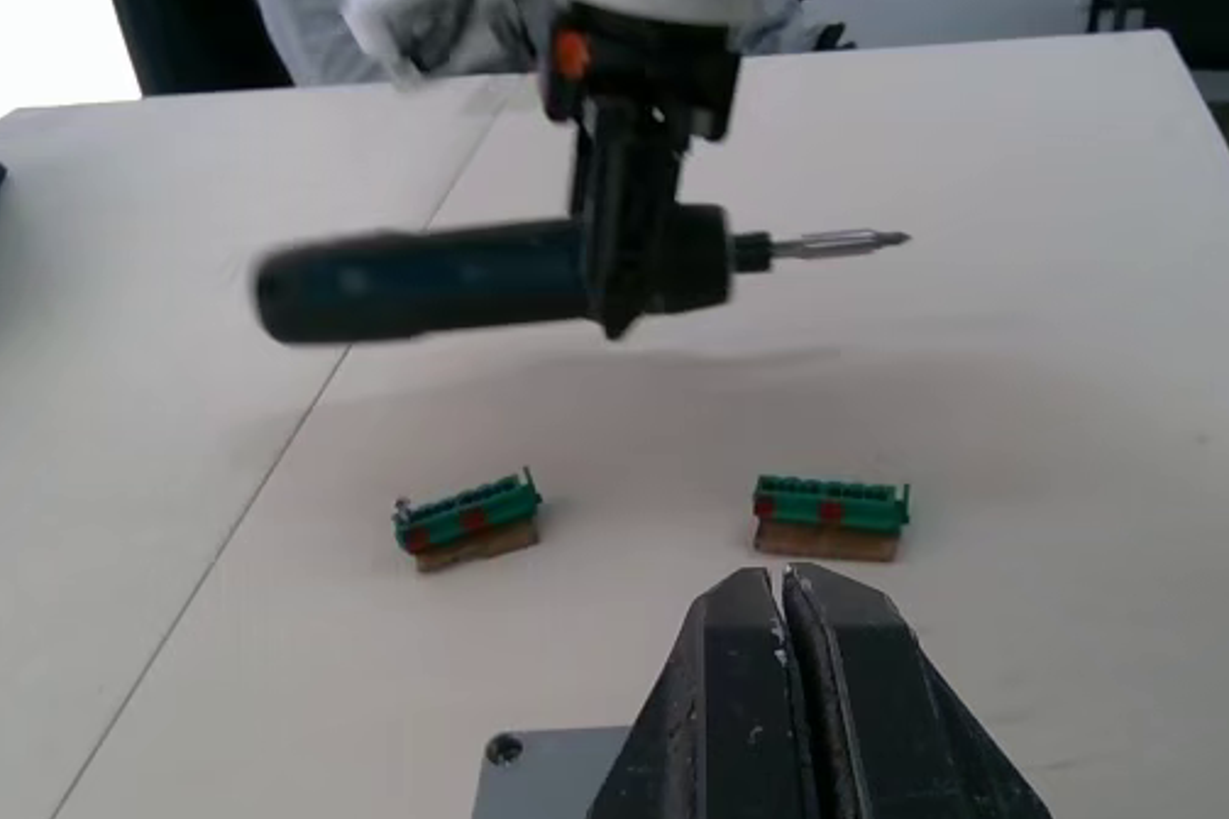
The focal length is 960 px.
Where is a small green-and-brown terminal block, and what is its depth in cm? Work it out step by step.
Pixel: (485, 521)
Edges: (396, 540), (538, 504)
Size in the image = sqrt((538 - 396)**2 + (540 - 504)**2) = 146 px
Real size ~ 4.6 cm
Depth = focal length * real size / size in the image = 960 * 4.6 / 146 = 30.2 cm
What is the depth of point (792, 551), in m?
0.291
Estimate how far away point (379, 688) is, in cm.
27.6
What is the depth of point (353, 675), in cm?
28.0
